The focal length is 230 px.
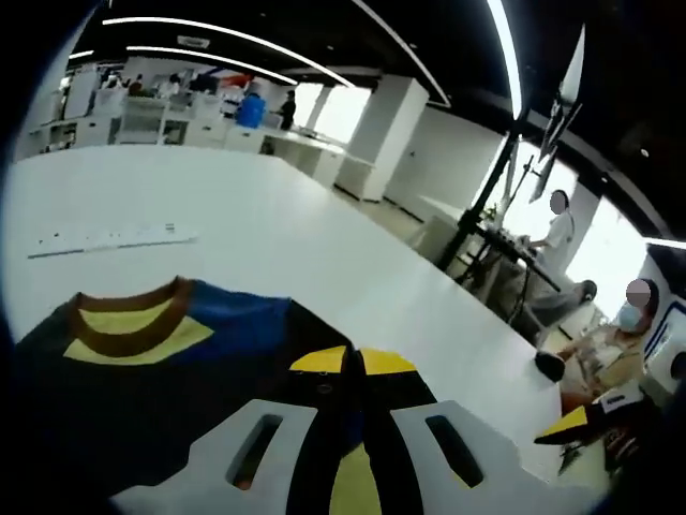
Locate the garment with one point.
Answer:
(160, 386)

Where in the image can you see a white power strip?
(113, 239)

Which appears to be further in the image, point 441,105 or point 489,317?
point 441,105

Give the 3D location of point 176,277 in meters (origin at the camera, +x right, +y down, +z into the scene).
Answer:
(-0.170, 0.023, 0.170)

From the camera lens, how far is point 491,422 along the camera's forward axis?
16.4cm

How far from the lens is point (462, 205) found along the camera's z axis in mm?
3973

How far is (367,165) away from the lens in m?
3.550

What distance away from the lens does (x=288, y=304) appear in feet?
0.716

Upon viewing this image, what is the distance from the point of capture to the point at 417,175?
172.37 inches

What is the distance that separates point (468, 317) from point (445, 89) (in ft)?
15.046

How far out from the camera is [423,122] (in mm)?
4112

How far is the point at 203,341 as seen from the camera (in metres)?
0.140

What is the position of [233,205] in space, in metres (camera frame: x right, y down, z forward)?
(-0.208, -0.084, 0.352)

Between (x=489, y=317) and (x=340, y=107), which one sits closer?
(x=489, y=317)

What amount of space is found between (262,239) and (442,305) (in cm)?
29.9

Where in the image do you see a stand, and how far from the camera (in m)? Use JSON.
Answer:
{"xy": [482, 225], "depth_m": 0.583}

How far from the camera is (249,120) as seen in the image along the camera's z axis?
72.33 inches

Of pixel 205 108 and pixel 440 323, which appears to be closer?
pixel 440 323

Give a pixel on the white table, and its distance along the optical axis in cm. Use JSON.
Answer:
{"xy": [322, 236], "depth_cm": 38.8}

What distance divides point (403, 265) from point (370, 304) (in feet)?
0.538

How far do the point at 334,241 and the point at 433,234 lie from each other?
1838mm
